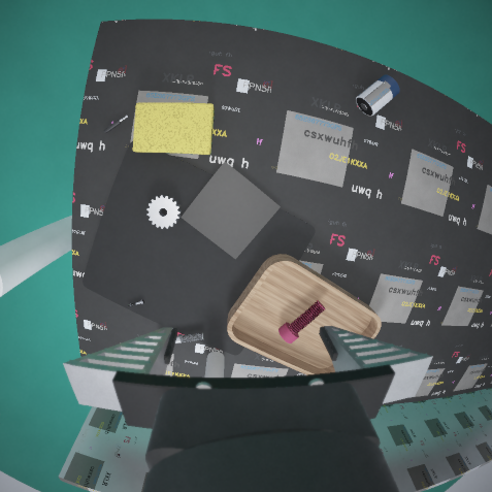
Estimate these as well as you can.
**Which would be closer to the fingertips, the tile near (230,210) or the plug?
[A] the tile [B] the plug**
[A] the tile

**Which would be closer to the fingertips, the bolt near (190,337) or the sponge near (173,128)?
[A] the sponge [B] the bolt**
[A] the sponge

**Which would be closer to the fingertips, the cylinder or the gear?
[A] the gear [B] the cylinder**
[A] the gear

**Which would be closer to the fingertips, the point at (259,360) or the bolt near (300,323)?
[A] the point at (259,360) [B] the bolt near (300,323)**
[B] the bolt near (300,323)

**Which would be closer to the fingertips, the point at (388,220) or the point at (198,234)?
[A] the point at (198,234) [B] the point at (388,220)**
[A] the point at (198,234)

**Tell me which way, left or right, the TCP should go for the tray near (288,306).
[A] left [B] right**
[B] right

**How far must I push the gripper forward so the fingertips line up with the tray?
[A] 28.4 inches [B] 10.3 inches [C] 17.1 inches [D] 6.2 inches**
[B] 10.3 inches

